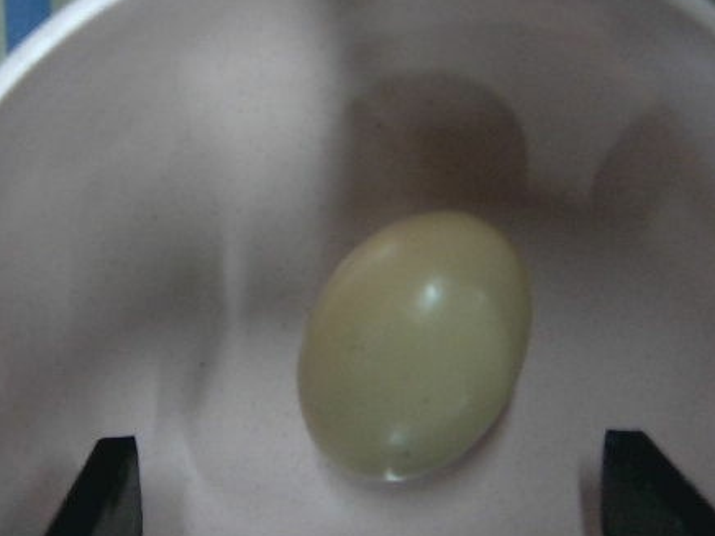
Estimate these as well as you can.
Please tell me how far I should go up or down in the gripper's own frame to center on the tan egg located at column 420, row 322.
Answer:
0.032 metres up in the wrist view.
